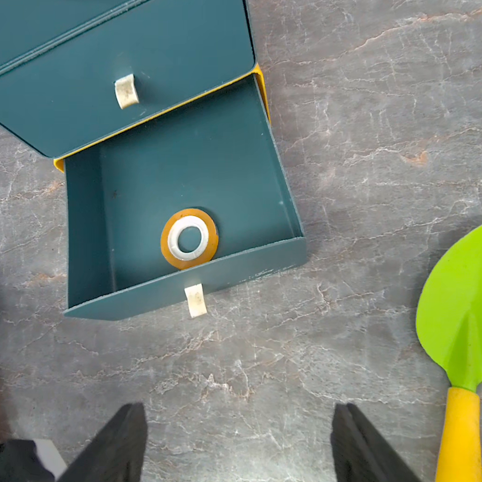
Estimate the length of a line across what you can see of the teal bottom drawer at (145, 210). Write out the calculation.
True size ≈ 19.4 cm
Edges: (68, 235), (281, 168)
Size in the image = sqrt((281 - 68)^2 + (235 - 168)^2) = 223 px
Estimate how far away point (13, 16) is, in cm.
16.8
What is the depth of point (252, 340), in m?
0.26
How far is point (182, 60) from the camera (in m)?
0.22
